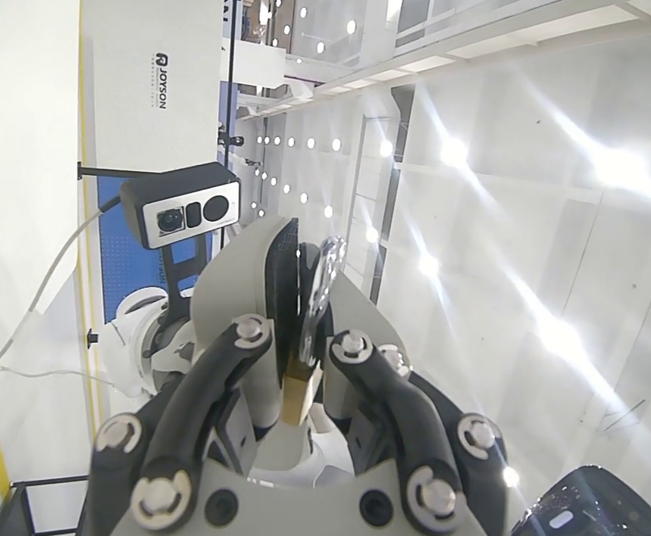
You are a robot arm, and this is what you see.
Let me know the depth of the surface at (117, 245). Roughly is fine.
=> 324cm.
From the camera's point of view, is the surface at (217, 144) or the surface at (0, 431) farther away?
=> The surface at (217, 144).
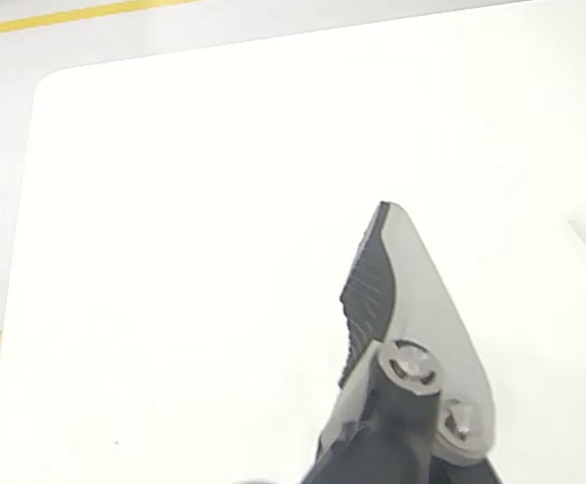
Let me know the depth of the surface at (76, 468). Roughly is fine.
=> 27cm.
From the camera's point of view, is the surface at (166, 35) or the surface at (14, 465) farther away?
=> The surface at (166, 35).
